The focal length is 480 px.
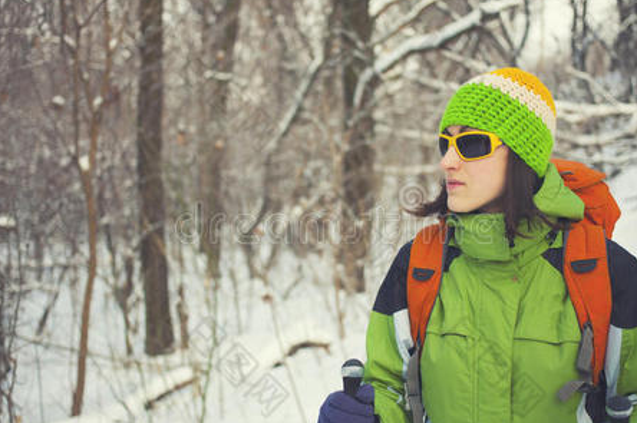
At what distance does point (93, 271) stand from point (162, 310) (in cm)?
232

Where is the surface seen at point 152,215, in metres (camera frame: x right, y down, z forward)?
(-2.22, 0.06, 6.63)

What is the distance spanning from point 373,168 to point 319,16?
506cm

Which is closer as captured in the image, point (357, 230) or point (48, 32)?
point (48, 32)

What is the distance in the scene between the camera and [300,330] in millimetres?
5678

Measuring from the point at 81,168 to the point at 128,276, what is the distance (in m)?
2.99

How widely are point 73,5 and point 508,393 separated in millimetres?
4417

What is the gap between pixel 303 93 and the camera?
723cm

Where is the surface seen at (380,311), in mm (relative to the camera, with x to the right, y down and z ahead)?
(189, 301, 1445)

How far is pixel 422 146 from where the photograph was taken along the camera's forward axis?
10.5m

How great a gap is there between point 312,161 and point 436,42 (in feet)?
12.9

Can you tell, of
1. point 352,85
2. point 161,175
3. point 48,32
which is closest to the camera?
point 48,32

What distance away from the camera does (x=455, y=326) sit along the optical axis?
1.31 m

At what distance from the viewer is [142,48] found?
6.31 metres

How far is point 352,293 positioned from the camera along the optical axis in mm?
7199

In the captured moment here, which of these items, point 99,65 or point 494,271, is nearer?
point 494,271

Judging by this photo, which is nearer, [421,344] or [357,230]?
[421,344]

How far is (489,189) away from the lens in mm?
1429

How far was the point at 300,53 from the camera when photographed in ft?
37.4

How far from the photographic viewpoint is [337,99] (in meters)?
8.73

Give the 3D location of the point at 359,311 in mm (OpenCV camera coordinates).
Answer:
(620, 1504, 7224)

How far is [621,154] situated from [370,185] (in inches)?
139

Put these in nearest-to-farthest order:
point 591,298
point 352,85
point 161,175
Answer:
point 591,298, point 161,175, point 352,85
